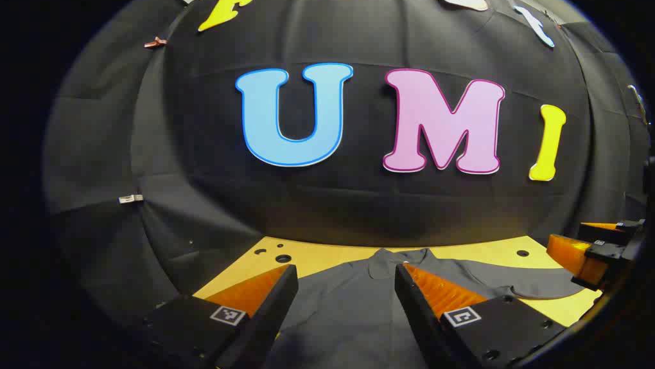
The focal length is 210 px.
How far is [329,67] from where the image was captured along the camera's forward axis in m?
0.467

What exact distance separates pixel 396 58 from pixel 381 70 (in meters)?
0.061

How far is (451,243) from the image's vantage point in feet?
1.992

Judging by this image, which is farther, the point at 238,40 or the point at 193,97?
the point at 193,97

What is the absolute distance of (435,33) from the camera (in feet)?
1.212

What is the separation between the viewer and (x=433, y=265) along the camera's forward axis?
0.494m

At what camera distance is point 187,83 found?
0.529m

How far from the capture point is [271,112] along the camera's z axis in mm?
524

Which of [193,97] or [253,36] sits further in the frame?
[193,97]

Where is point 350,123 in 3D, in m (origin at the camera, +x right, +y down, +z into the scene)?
(0.059, -0.178, 0.508)

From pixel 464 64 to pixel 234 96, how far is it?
684mm

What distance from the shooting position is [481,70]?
1.226 feet

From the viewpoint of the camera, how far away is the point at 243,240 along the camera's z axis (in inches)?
28.96

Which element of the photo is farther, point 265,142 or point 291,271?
point 265,142

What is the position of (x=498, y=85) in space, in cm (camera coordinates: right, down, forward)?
(49.1, -32.6, 37.5)

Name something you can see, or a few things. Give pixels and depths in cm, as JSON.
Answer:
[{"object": "dark grey collared shirt", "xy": [348, 319], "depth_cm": 33.4}, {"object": "black cloth wall", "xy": [348, 197], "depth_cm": 59.4}, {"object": "yellow table", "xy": [323, 256], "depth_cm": 61.6}]

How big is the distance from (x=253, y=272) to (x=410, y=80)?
72.7 cm

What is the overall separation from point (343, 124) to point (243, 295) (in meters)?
0.491
